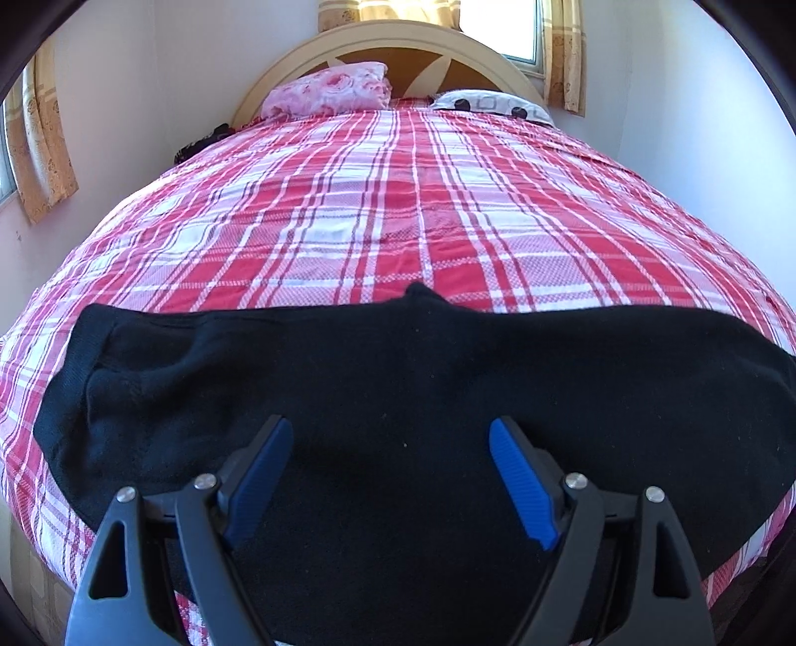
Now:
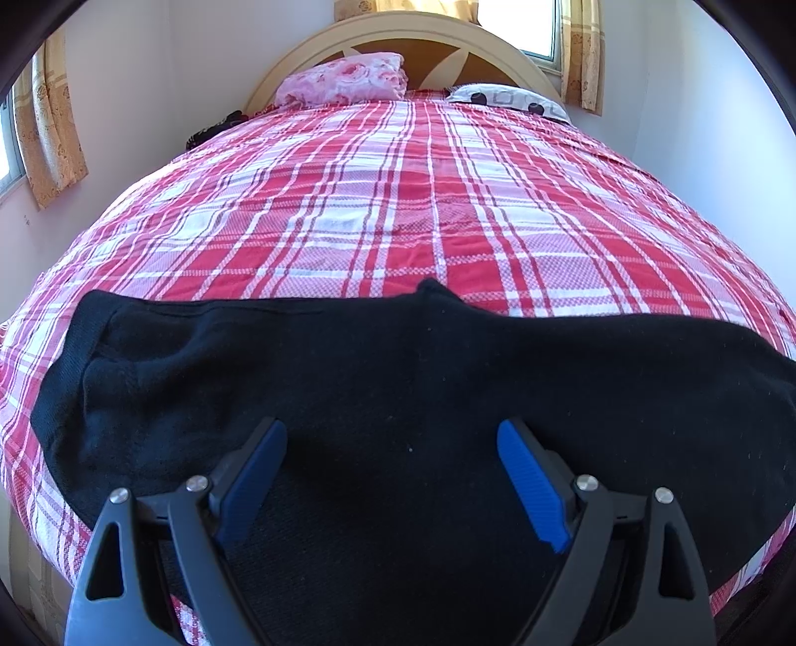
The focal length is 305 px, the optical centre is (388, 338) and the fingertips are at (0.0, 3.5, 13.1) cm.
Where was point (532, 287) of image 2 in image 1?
[515, 286]
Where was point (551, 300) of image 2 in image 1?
[534, 297]
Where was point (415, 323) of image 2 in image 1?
[403, 325]
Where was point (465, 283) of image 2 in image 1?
[451, 286]
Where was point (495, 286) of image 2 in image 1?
[480, 286]
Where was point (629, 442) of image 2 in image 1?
[613, 428]
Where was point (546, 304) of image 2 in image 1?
[529, 301]
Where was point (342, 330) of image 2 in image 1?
[335, 335]
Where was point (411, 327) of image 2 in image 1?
[400, 328]
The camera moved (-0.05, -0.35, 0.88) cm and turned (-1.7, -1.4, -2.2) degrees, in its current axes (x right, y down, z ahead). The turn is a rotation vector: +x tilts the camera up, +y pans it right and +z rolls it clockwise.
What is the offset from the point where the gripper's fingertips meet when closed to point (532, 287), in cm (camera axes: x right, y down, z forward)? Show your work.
In image 1: (515, 286)
Lens distortion: small
With the camera's turn undone = (515, 286) rotated by (1.7, 1.4, 2.2) degrees = (527, 281)
Parallax in y = 281 - 287 = -6 px, too small to triangulate
Depth by eye ~ 15.9 cm
Right of the camera ~ 8.2 cm
Down from the camera ~ -2.9 cm
Offset = (right, down, depth) - fingertips = (8.2, -2.9, 15.9) - (0.0, 3.5, 13.1) = (8.2, -6.4, 2.8) cm
Would the fingertips close on that exact spot? no
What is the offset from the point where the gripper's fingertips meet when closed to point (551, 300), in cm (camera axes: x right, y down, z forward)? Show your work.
In image 1: (534, 297)
Lens distortion: too large to triangulate
Depth by eye ~ 15.0 cm
Right of the camera ~ 9.0 cm
Down from the camera ~ -2.1 cm
Offset = (right, down, depth) - fingertips = (9.0, -2.1, 15.0) - (0.0, 3.5, 13.1) = (9.0, -5.6, 1.9) cm
Would the fingertips close on that exact spot? no
